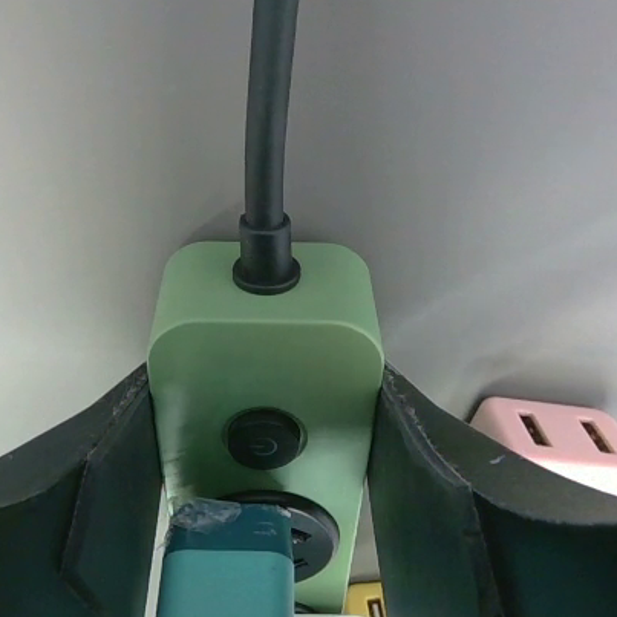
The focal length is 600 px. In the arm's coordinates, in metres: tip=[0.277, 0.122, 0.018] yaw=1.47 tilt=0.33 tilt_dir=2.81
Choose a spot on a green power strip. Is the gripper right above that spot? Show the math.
Green power strip: at (299, 352)
Where the gripper would land: (264, 373)
Gap right in the image ≈ 0.005 m
Gap up in the image ≈ 0.028 m
Image right, in the arm's axes = (cos(yaw), sin(yaw)) = (cos(1.47), sin(1.47)) = (0.101, 0.995)
Image up, in the arm's axes = (-sin(yaw), cos(yaw)) = (-0.995, 0.101)
Move = gap right × image right + gap up × image up = 0.005 × (0.101, 0.995) + 0.028 × (-0.995, 0.101) = (-0.027, 0.008) m
Goal = tip + move = (0.277, 0.122) + (-0.027, 0.008) = (0.250, 0.130) m
Length of the move = √((-0.027)² + 0.008²) = 0.028 m
Lined up (within 0.02 m)? 0.028 ≥ 0.02, so no
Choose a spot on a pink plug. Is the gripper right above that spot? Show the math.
Pink plug: at (581, 444)
Where the gripper would land: (264, 373)
Gap right in the image ≈ 0.080 m
Gap up in the image ≈ -0.019 m
Image right, in the arm's axes = (cos(yaw), sin(yaw)) = (cos(1.47), sin(1.47)) = (0.101, 0.995)
Image up, in the arm's axes = (-sin(yaw), cos(yaw)) = (-0.995, 0.101)
Move = gap right × image right + gap up × image up = 0.080 × (0.101, 0.995) + (-0.019) × (-0.995, 0.101) = (0.027, 0.078) m
Goal = tip + move = (0.277, 0.122) + (0.027, 0.078) = (0.304, 0.200) m
Length of the move = √(0.027² + 0.078²) = 0.083 m
Lined up (within 0.02 m)? 0.083 ≥ 0.02, so no
